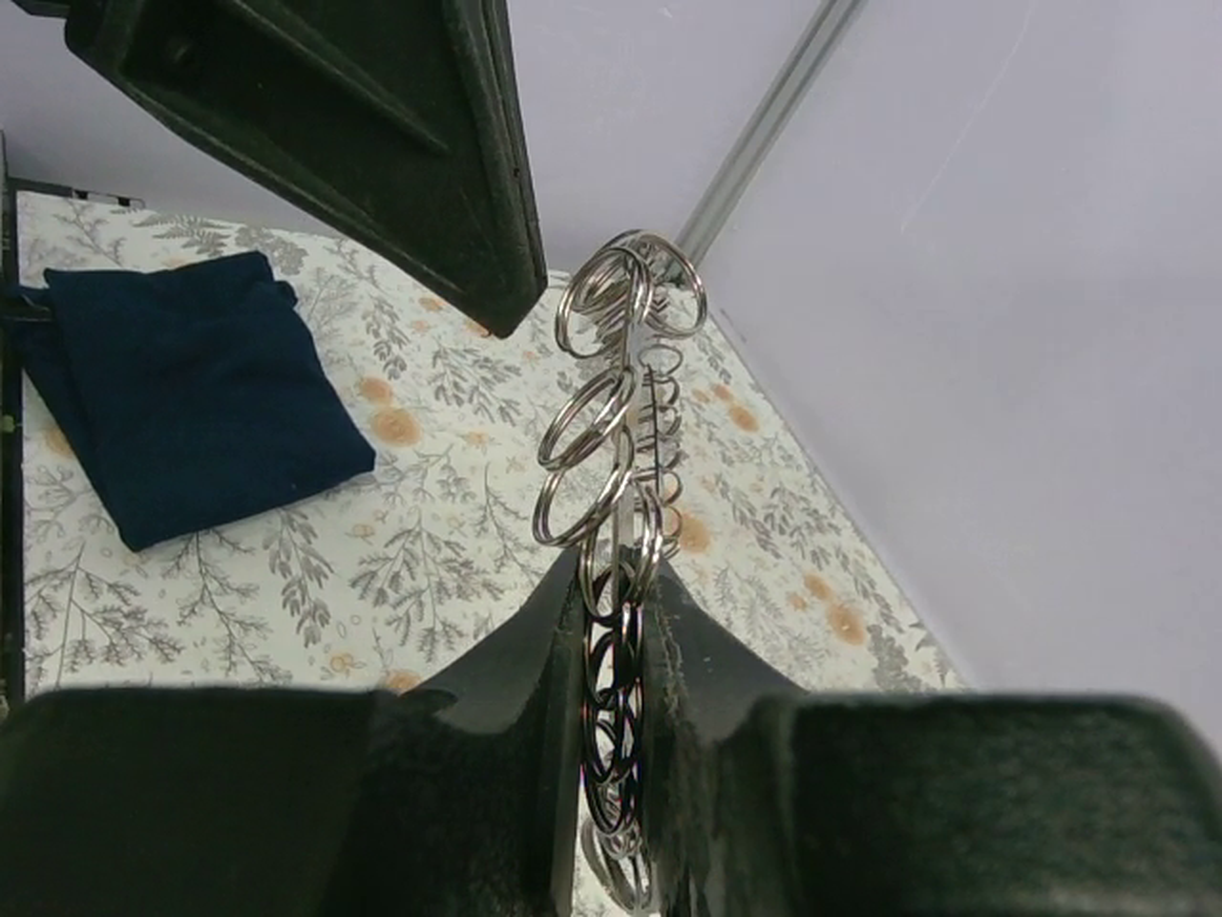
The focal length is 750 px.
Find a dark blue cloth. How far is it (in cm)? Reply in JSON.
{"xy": [197, 409], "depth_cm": 47.6}
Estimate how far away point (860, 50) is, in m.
0.803
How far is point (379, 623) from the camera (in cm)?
46.9
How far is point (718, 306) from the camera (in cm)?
98.6
